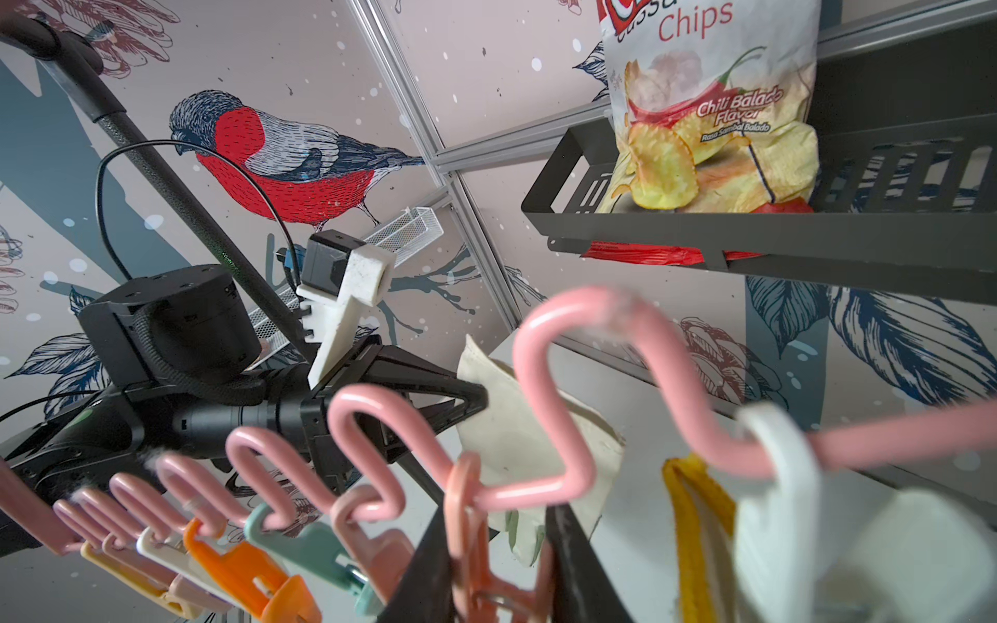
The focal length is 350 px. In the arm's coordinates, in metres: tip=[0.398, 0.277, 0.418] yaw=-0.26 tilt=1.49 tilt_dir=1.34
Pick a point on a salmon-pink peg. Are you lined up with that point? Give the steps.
Salmon-pink peg: at (469, 518)
Spot straight below the gripper: (502, 507)
Offset right in the picture ≈ -0.004 m
Offset up in the picture ≈ -0.009 m
Picture right, in the arm's axes = (cos(yaw), sin(yaw)) = (cos(-0.26), sin(-0.26)) = (0.966, -0.257)
Picture up, in the arm's axes = (-sin(yaw), cos(yaw)) = (0.257, 0.966)
Move = offset right × picture right + offset up × picture up = -0.004 × (0.966, -0.257) + (-0.009) × (0.257, 0.966) = (-0.006, -0.008) m
Goal = tip + move = (0.398, 0.277) + (-0.006, -0.008) = (0.392, 0.269) m
Distance to move = √((-0.006)² + (-0.008)²) = 0.010 m
Lined up (within 0.02 m)? 0.010 < 0.02, so yes
